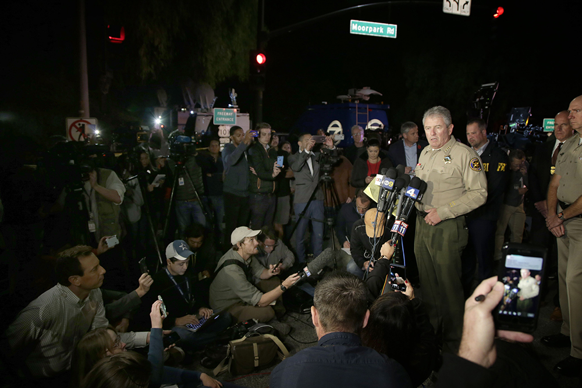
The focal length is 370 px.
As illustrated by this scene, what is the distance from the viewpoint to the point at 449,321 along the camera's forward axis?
3170 millimetres

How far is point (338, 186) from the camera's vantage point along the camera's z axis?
6.34 metres

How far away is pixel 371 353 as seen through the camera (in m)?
1.49

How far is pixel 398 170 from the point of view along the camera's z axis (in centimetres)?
309

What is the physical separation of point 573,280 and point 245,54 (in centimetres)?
1428

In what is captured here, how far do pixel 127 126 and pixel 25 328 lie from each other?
11.1 ft

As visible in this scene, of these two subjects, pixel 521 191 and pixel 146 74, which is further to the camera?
pixel 146 74

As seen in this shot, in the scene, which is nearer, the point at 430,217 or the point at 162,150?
the point at 430,217

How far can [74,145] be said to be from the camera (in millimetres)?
4082

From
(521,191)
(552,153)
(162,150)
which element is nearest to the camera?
(552,153)

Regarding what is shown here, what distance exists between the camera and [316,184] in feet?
19.0

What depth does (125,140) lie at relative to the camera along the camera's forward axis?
16.4 feet

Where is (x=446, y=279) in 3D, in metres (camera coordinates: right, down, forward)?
(1.32, 0.72, 3.15)

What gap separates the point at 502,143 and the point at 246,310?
8.59 meters

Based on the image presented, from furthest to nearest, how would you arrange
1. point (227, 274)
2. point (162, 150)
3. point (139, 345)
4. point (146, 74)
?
point (146, 74) → point (162, 150) → point (227, 274) → point (139, 345)

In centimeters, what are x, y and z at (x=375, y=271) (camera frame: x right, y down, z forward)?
(64, 59, 282)

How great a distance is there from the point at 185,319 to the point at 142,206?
224 cm

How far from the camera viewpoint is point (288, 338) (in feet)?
12.4

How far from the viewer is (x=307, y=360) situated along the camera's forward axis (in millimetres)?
1442

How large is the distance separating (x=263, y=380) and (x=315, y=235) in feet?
9.39

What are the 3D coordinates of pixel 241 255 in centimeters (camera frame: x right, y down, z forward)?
(-54, 67, 403)

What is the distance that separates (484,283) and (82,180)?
4260 millimetres

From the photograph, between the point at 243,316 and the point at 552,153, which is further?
the point at 552,153
